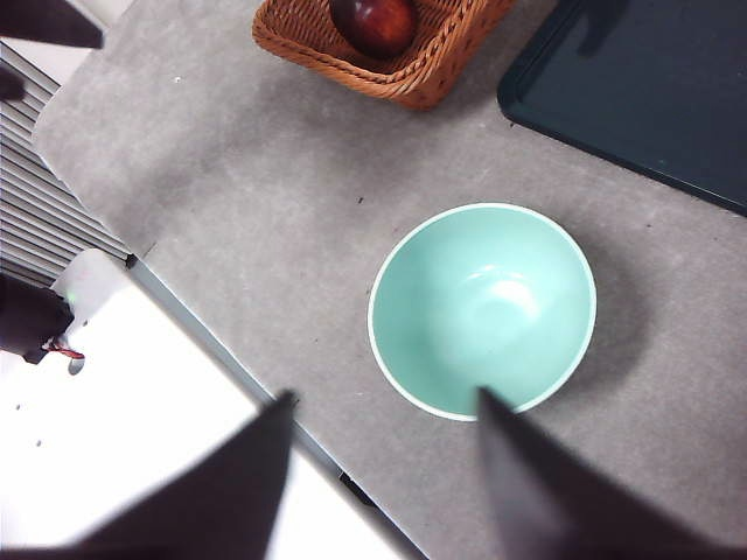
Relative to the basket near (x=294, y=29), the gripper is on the right.
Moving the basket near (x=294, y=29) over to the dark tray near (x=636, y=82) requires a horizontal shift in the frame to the right.
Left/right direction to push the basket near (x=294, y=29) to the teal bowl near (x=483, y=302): right.
